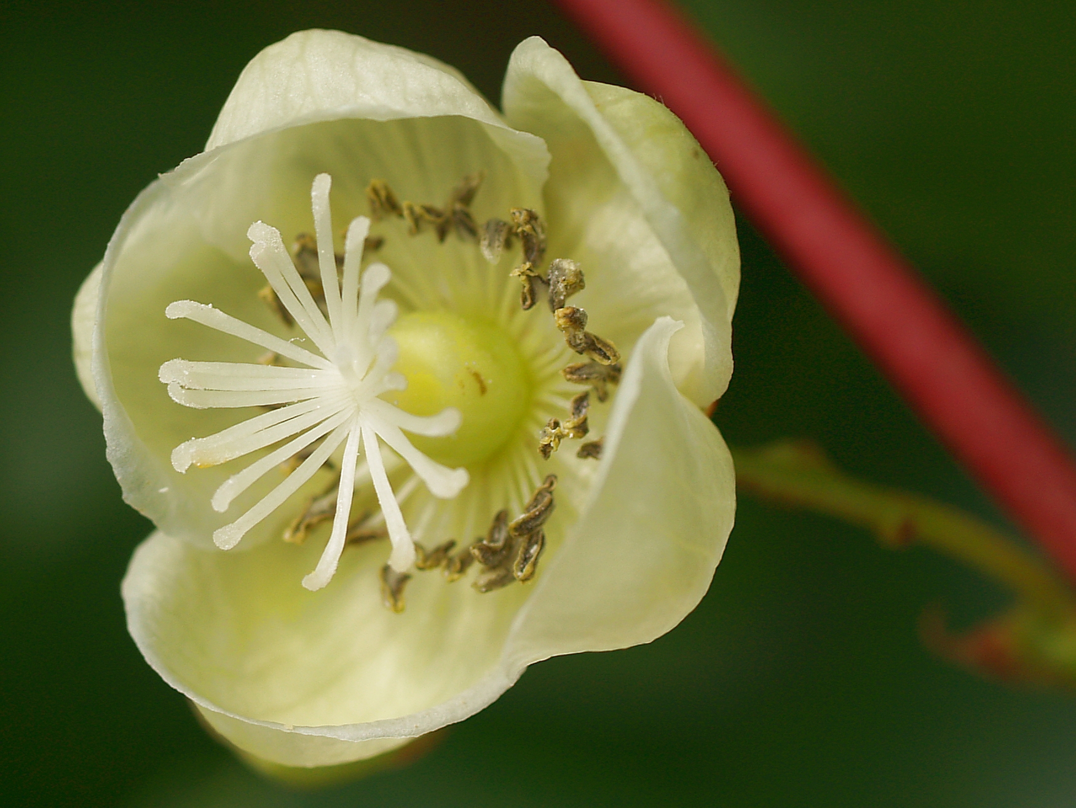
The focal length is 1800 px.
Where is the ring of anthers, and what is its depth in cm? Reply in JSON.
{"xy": [572, 321], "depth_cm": 4.7}
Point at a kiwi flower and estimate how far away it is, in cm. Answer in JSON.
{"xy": [411, 391], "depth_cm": 4.7}
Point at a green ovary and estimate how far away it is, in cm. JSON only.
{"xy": [460, 383], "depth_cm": 4.8}
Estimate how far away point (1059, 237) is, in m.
0.061
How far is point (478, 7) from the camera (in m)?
0.065
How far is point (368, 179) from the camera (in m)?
0.050
